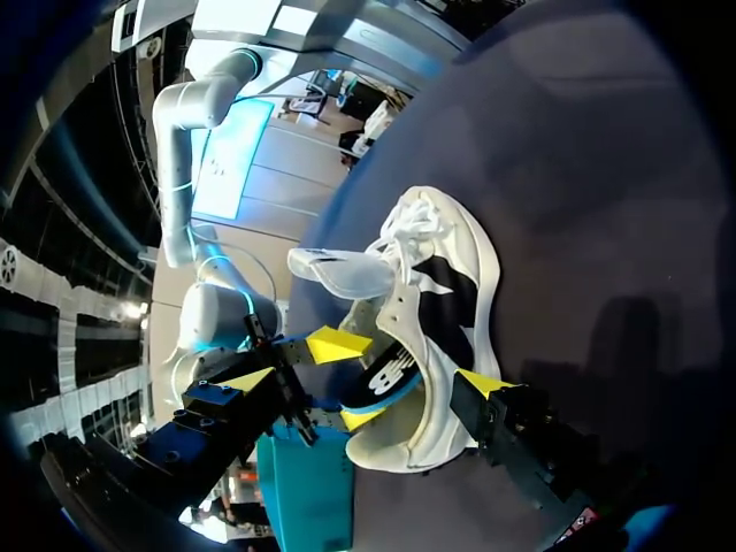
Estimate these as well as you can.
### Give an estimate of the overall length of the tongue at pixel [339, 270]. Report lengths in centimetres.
7.7 centimetres

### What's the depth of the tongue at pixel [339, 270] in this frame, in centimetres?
14.8 centimetres

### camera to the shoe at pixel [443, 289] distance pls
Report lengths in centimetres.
17.6 centimetres

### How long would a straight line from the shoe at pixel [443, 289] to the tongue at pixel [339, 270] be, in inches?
3.1 inches

